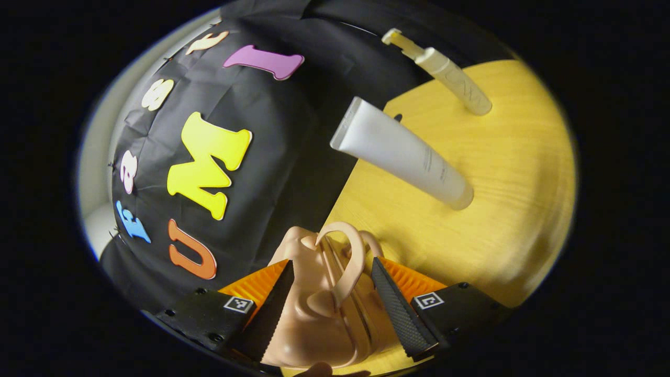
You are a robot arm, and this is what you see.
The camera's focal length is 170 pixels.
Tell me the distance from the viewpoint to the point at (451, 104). about 220 millimeters
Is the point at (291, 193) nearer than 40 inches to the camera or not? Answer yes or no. yes
